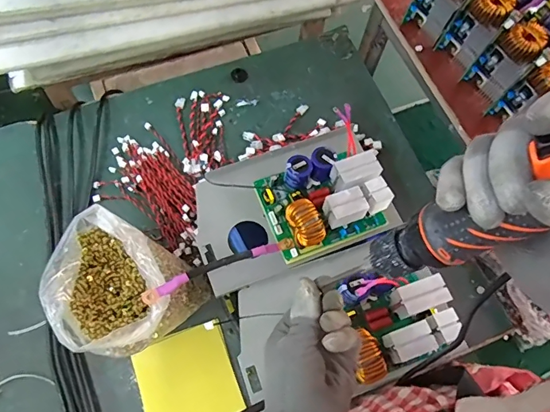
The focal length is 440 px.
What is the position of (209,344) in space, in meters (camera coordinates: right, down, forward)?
(-0.092, 0.195, 0.612)

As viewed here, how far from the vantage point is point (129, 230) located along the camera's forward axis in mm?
538

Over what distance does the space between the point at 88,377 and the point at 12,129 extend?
430 mm

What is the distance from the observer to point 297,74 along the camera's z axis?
0.81 m

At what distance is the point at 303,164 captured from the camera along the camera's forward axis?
57.3 cm

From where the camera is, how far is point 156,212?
0.68m

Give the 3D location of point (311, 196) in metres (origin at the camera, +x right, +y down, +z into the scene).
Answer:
(0.049, -0.012, 0.588)

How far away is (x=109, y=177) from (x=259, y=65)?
336mm

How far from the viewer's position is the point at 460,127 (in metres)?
0.71

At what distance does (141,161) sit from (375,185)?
0.38 metres

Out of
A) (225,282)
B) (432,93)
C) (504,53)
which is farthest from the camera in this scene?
(432,93)

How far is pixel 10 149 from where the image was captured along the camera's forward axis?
71.8cm

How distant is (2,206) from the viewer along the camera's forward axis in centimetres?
68.1

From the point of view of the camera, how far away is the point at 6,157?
71.2 centimetres

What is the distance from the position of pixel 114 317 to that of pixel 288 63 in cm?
54.0

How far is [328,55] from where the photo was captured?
0.83m

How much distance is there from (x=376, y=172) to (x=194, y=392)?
1.254 feet

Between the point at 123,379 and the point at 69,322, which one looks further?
the point at 123,379

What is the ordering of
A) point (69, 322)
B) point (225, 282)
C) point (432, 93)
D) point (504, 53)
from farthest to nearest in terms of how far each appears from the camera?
point (432, 93), point (504, 53), point (225, 282), point (69, 322)

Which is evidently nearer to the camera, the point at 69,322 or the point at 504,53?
the point at 69,322

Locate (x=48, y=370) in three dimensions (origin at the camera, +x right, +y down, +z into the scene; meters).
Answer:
(-0.306, 0.223, 0.590)

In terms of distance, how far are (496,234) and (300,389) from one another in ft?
0.61

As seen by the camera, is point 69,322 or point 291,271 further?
point 291,271
